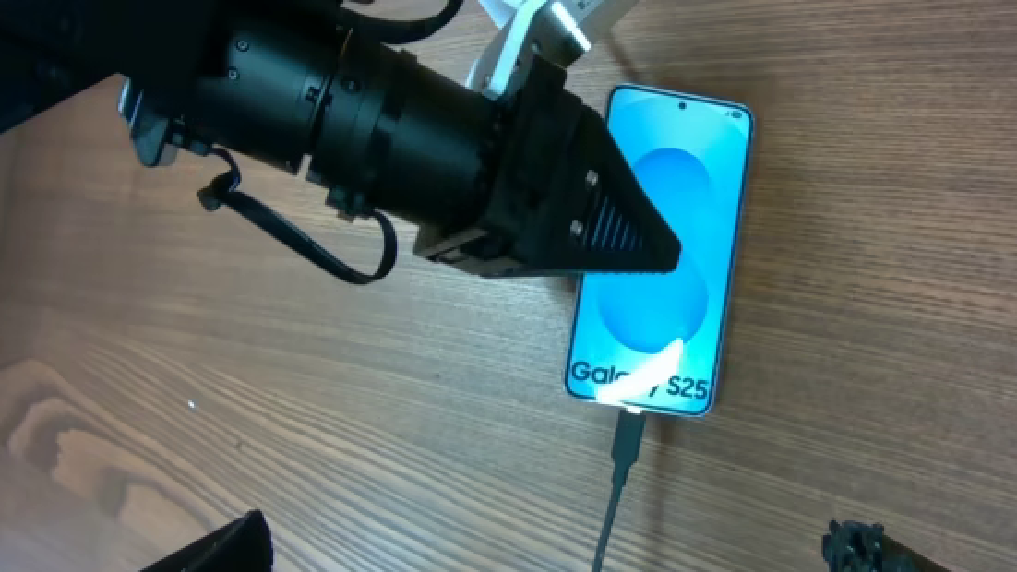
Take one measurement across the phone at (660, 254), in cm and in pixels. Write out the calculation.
True span ≈ 14.9 cm
Edge pixels: (637, 406), (686, 94)
Span in pixels = √((686 − 637)² + (406 − 94)²) = 316 px
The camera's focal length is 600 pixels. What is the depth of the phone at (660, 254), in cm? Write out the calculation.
Depth = focal length × true span / span in pixels = 600 × 14.9 / 316 = 28.3 cm
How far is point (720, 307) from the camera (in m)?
0.276
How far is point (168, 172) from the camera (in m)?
0.515
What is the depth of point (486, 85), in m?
0.224
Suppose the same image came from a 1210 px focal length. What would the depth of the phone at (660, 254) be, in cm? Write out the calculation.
Depth = focal length × true span / span in pixels = 1210 × 14.9 / 316 = 57.1 cm
